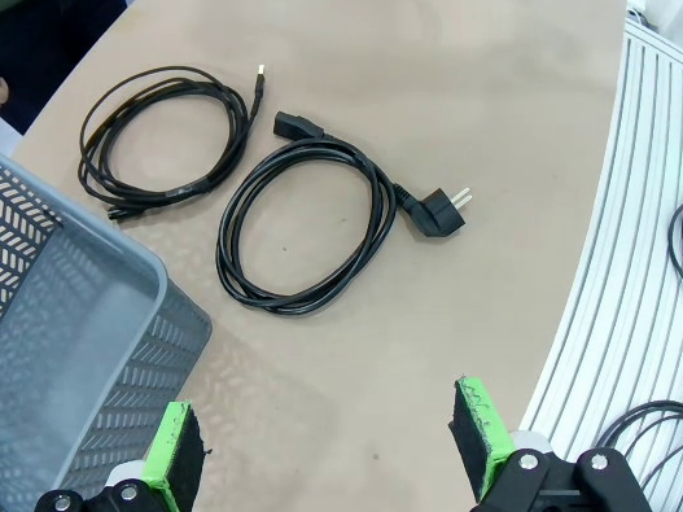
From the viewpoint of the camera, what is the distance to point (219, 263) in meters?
0.385

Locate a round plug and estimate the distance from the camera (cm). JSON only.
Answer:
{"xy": [436, 214], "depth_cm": 37.2}

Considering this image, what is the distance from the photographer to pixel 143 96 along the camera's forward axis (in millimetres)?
447

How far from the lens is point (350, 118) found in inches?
17.05

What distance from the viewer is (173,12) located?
48.9 centimetres

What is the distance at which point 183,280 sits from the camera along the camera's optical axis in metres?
0.391

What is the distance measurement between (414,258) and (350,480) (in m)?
0.188

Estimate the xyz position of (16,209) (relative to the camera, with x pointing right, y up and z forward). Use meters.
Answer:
(-0.290, 0.042, 0.347)

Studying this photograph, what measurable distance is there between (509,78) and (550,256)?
0.635 ft

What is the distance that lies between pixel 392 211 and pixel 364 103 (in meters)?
0.122

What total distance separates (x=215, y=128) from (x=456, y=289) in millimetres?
272

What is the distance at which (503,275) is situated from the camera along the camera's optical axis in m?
0.384

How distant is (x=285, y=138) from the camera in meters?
0.428

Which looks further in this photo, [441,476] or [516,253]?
[516,253]

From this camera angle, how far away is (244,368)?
1.204 feet

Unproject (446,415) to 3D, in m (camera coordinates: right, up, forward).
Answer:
(0.084, -0.126, 0.351)

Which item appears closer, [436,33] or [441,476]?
[441,476]

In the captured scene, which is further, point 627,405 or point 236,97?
point 627,405
